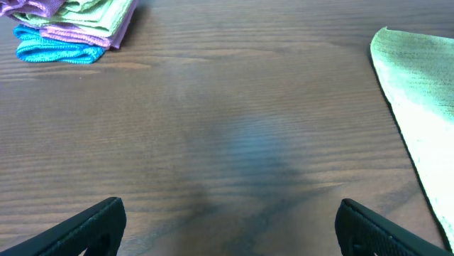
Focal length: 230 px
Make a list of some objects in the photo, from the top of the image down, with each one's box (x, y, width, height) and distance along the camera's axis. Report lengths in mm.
- light green cloth: [13, 0, 120, 37]; 262 mm
- purple folded cloth: [40, 0, 98, 49]; 256 mm
- blue folded cloth: [14, 25, 91, 39]; 261 mm
- light green cloth: [371, 28, 83, 219]; 275 mm

